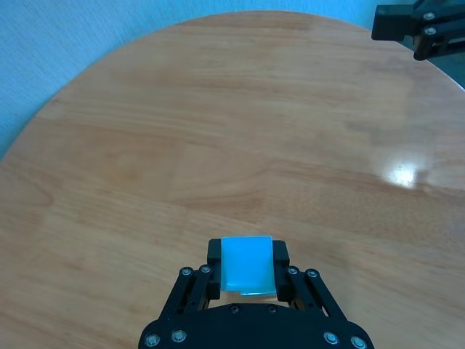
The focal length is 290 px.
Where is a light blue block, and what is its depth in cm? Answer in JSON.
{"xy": [248, 272], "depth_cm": 15.7}
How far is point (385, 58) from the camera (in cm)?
33.7
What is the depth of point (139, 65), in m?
0.41
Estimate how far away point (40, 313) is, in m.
0.28
